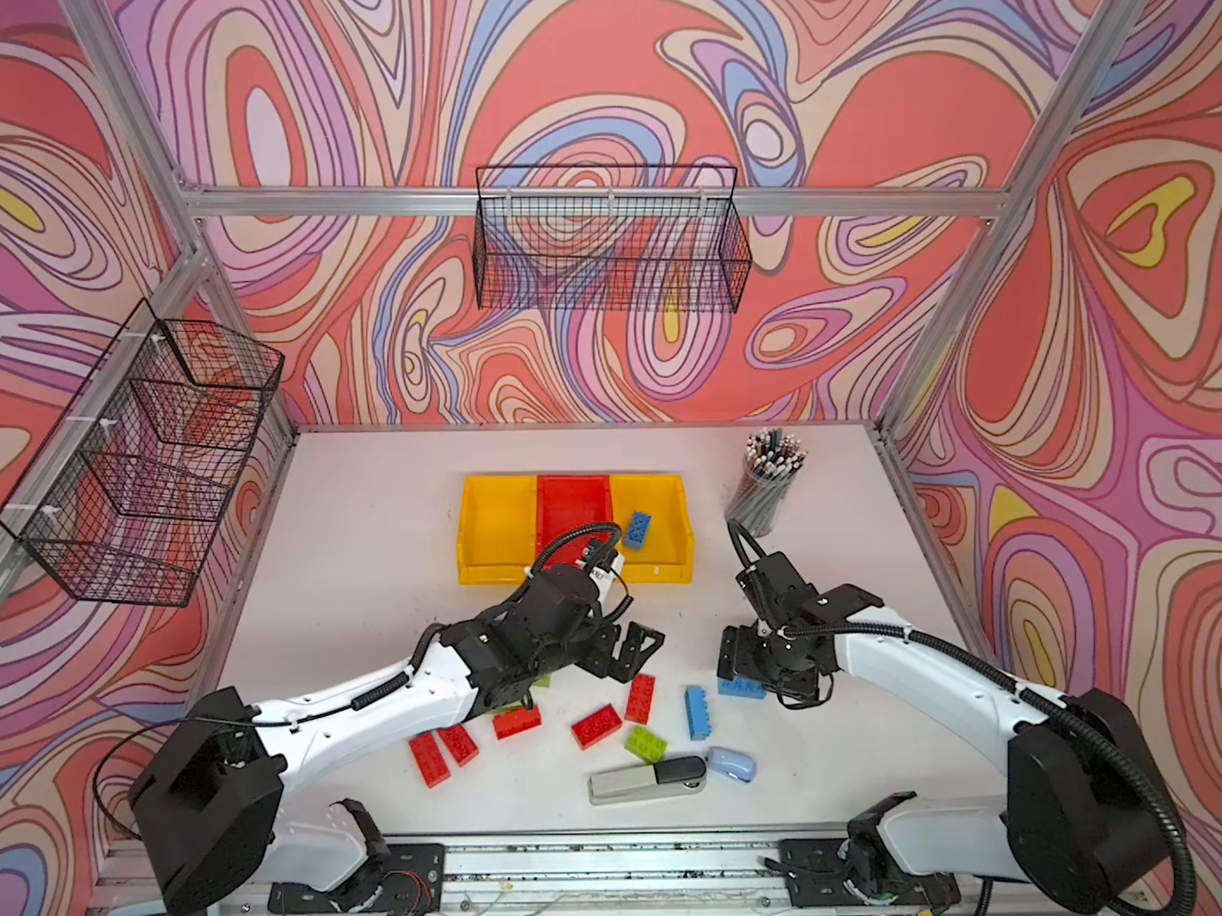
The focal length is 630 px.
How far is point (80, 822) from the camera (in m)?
0.726
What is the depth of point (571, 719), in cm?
87.1
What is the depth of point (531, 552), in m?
0.971
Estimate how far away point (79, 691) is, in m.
0.736
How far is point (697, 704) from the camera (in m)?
0.859
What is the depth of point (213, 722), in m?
0.436
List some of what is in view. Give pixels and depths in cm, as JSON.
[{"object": "grey black stapler", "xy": [662, 777], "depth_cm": 77.5}]
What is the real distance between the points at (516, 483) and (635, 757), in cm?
45.7
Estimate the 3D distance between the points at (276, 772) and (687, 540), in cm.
69.2
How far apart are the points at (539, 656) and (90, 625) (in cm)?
55.6
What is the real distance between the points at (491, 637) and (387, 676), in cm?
11.5
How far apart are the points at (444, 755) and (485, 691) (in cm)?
32.8
